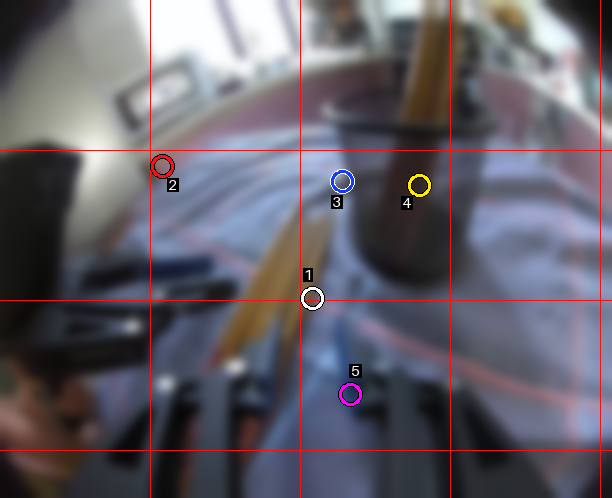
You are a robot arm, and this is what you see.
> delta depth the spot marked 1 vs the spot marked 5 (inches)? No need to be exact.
Approximately 3 inches.
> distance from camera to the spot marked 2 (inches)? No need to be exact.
Approximately 20 inches.
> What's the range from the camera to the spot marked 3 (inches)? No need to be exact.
Approximately 8 inches.
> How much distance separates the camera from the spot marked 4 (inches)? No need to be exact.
Approximately 3 inches.
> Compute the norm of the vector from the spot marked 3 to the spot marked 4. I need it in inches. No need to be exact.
Approximately 5 inches.
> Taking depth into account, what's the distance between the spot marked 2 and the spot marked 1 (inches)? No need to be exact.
Approximately 24 inches.
